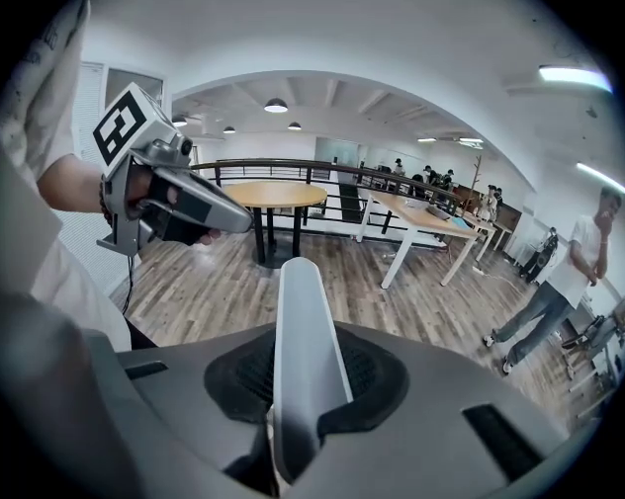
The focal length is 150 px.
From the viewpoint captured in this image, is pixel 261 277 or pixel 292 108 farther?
pixel 292 108

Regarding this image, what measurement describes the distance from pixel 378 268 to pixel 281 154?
22.394ft

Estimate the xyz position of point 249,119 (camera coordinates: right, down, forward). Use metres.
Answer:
(-2.757, -5.777, 5.039)

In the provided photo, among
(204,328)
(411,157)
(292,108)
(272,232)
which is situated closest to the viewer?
(204,328)

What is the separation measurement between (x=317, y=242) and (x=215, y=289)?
1.355 meters

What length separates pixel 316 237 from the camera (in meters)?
2.137

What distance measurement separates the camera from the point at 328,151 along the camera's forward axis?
6336mm

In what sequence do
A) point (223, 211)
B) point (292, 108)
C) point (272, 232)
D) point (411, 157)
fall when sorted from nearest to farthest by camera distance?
point (223, 211), point (272, 232), point (292, 108), point (411, 157)

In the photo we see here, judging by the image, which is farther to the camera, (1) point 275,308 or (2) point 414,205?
(2) point 414,205

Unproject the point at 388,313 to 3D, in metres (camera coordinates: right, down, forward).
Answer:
(0.665, 0.566, 1.185)

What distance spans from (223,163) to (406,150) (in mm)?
7580

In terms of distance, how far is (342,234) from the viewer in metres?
2.222

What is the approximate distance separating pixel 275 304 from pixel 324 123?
23.571 ft

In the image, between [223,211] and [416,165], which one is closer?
[223,211]

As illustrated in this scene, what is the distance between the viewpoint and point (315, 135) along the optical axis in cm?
565.2

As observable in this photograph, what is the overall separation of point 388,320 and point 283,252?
131.1 cm

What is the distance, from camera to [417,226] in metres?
1.017

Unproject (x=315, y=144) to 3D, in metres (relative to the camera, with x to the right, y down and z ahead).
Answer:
(0.175, -4.830, 6.058)

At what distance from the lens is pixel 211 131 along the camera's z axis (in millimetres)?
3672

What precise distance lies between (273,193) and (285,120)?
257.42 inches

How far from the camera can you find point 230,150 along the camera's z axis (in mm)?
5923

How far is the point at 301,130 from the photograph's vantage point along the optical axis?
5.471 metres

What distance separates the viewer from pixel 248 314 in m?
1.069
